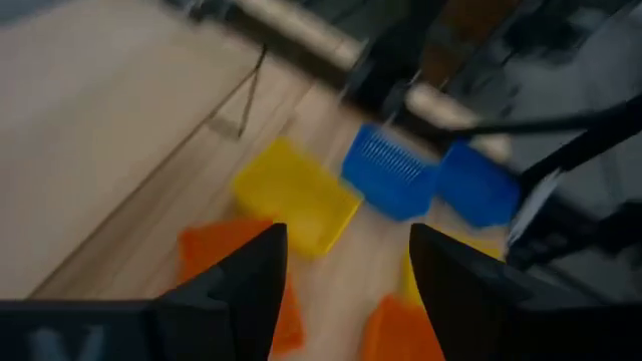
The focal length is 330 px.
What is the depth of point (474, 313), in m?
0.070
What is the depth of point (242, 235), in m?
0.398
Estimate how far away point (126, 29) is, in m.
0.356
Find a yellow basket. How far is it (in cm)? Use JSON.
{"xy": [286, 190], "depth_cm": 50.2}
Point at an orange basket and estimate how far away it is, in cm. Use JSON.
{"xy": [211, 241], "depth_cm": 38.3}
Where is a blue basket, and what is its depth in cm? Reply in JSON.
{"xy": [386, 171], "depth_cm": 59.1}
